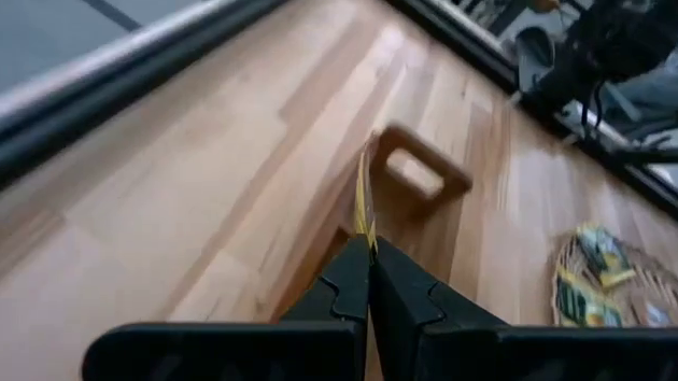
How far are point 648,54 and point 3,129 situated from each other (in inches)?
23.80

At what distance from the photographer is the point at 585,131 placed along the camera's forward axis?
517 mm

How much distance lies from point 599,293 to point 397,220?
23.9 centimetres

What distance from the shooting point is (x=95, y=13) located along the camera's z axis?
4.307 ft

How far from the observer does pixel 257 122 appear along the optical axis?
0.847ft

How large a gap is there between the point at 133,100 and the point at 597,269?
1.440 ft

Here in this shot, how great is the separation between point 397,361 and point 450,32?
0.527 meters

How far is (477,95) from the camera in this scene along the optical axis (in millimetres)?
467

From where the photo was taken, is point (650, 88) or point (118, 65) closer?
point (118, 65)

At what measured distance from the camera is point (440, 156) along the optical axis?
228mm

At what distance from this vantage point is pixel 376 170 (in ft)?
0.806

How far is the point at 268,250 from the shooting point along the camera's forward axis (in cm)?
20.7

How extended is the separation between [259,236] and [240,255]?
17 millimetres

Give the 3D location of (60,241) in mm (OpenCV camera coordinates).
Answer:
(-129, 24, 160)

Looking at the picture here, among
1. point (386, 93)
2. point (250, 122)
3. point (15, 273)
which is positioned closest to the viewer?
point (15, 273)

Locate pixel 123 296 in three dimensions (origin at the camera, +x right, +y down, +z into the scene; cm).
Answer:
(-10.0, 4.9, 16.0)

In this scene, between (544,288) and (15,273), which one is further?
(544,288)

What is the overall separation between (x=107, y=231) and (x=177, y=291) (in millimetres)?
45

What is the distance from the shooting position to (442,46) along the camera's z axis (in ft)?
1.650

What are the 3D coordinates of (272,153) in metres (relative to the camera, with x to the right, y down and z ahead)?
(-0.047, -0.026, 0.249)

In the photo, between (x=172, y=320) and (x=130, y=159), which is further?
(x=130, y=159)

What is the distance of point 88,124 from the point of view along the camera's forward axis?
191 millimetres

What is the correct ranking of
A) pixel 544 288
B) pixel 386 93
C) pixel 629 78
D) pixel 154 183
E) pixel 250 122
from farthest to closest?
pixel 629 78
pixel 386 93
pixel 544 288
pixel 250 122
pixel 154 183
